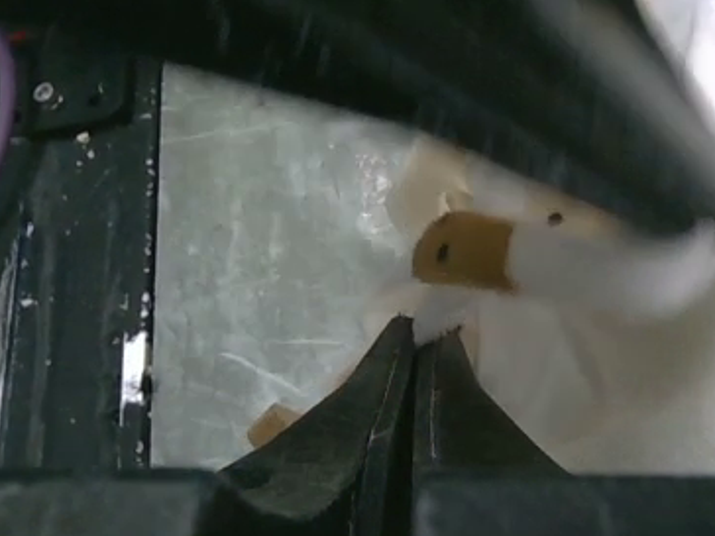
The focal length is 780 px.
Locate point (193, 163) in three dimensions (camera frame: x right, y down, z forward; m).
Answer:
(-0.072, -0.047, 0.354)

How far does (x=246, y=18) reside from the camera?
6.3cm

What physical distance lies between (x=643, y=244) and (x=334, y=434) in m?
0.044

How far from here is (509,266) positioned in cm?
10.9

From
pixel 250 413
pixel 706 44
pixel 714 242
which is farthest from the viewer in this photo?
pixel 250 413

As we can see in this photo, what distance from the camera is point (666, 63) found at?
88 millimetres

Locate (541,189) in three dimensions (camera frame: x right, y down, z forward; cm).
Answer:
(1.9, -0.8, 7.9)

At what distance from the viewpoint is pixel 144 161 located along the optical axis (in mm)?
360

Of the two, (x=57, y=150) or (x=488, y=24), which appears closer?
(x=488, y=24)

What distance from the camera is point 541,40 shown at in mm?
65

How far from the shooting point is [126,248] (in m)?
0.346

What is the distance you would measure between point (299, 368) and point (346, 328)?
0.023 metres

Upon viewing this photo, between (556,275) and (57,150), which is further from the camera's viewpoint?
(57,150)

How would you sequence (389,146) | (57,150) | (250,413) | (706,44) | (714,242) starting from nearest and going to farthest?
1. (714,242)
2. (706,44)
3. (250,413)
4. (389,146)
5. (57,150)

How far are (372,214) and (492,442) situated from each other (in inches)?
9.27

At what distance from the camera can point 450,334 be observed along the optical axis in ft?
0.433

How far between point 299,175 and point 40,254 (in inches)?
4.76

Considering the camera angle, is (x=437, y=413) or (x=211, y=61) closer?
(x=211, y=61)

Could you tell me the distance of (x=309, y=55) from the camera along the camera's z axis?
66mm

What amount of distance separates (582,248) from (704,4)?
0.175 feet

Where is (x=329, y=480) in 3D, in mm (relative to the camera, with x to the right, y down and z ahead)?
(-3, 21, 77)

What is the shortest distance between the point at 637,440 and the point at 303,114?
10.11 inches

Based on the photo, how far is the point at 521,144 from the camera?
0.074m
